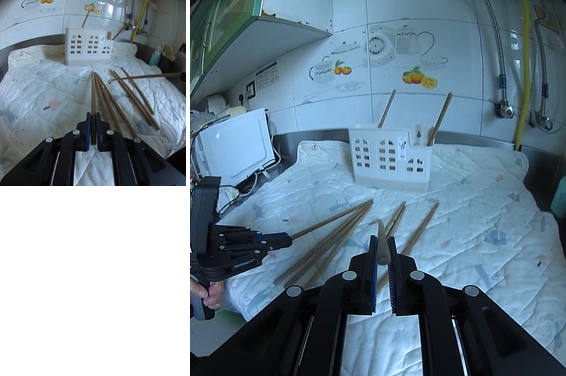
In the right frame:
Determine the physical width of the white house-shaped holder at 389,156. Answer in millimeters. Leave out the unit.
186
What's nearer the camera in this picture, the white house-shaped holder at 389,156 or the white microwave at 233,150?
white house-shaped holder
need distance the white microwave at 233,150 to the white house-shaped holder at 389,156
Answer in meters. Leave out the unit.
0.546
